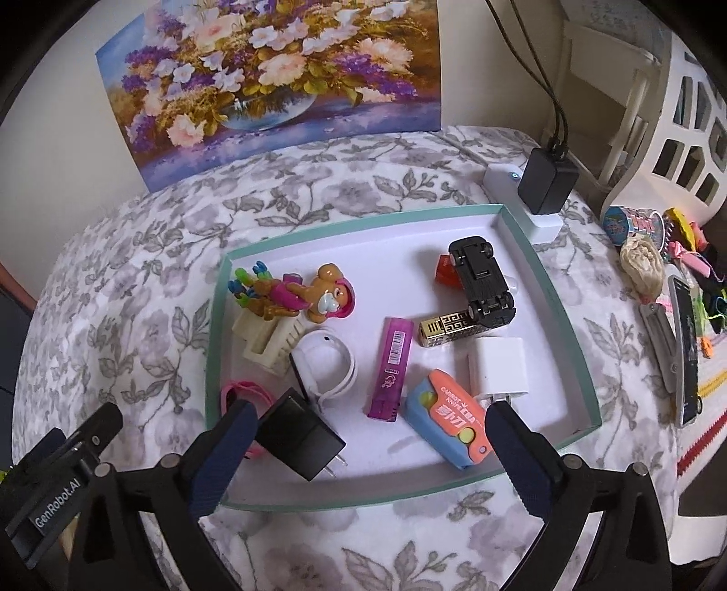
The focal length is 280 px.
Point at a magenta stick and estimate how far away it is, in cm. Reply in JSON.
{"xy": [390, 368], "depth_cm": 20.0}
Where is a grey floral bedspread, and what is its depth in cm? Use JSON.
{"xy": [136, 291], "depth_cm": 28.6}
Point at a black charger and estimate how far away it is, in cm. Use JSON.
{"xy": [548, 181], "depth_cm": 20.1}
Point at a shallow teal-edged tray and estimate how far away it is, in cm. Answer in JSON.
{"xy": [541, 322], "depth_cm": 21.6}
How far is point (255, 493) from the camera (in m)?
0.17
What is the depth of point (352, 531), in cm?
15.9
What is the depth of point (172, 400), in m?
0.21
